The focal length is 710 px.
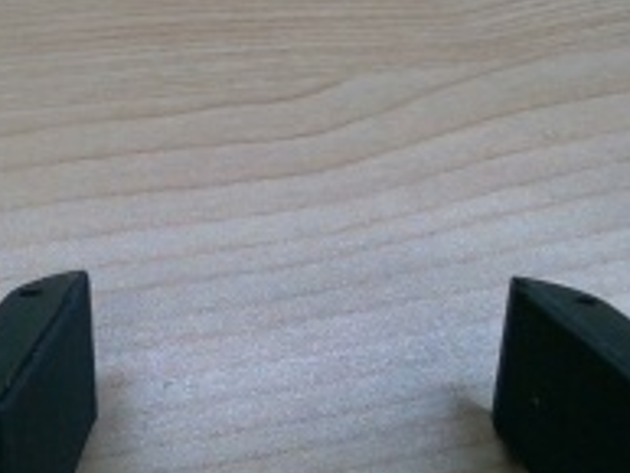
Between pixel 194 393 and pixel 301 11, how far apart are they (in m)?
0.090

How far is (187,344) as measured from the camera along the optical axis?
0.367 ft

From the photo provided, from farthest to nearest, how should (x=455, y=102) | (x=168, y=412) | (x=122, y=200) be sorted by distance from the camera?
(x=455, y=102) > (x=122, y=200) > (x=168, y=412)

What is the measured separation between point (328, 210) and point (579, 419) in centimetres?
6.2

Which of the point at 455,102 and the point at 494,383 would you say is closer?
the point at 494,383

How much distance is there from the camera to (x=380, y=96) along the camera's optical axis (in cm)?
14.6

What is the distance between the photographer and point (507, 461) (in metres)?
0.107

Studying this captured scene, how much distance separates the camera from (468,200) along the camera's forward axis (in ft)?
0.438

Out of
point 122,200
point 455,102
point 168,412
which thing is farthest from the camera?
point 455,102

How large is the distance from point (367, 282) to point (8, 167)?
69mm

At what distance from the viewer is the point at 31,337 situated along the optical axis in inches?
2.85

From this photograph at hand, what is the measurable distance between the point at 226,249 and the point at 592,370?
65 mm

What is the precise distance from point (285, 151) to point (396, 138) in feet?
0.071

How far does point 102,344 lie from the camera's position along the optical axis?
4.34 inches

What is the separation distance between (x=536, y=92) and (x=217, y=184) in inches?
2.67

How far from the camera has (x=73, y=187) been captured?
12.6 centimetres

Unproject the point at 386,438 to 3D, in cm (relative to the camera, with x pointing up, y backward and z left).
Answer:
(-3.1, -10.7, -1.1)

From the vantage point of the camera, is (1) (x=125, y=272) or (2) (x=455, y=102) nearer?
(1) (x=125, y=272)

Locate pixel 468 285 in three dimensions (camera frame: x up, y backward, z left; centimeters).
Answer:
(-0.8, -12.3, -2.5)

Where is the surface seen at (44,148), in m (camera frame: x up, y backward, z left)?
(0.017, -0.130, 0.051)

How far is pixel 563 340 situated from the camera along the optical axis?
81 mm

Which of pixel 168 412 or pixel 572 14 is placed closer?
pixel 168 412

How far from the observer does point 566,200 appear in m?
0.136
